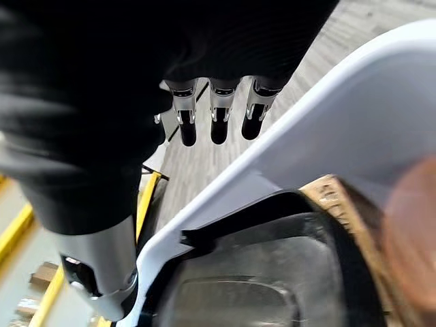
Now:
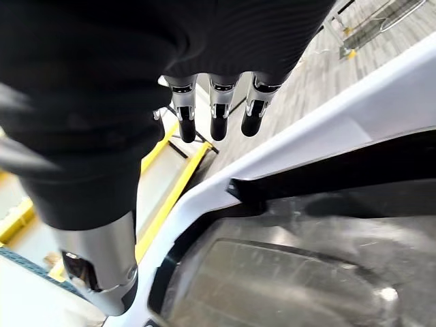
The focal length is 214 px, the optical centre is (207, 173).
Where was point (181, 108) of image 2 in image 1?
on the gripper
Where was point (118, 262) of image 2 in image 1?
on the gripper
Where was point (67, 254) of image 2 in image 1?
on the gripper
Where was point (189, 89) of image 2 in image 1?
on the gripper
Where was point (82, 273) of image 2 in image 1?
on the gripper
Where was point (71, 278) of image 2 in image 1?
on the gripper
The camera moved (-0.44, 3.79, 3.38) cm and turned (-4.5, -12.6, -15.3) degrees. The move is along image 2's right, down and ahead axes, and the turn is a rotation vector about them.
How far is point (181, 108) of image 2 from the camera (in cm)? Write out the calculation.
Match in image 1: it moves with the camera, so can't triangulate
Depth ≈ 15.9 cm
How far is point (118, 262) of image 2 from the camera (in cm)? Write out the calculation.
Match in image 1: it moves with the camera, so can't triangulate
Depth ≈ 7.6 cm
